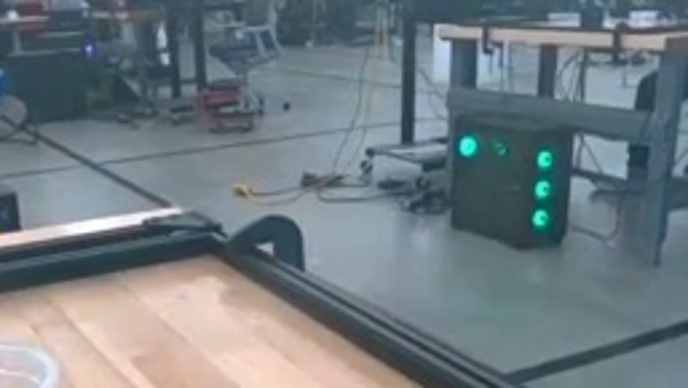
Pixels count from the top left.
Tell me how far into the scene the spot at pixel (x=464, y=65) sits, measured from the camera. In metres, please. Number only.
4.640
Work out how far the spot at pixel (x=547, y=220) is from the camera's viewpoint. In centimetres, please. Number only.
381.2
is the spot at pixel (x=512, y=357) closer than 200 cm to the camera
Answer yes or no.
no
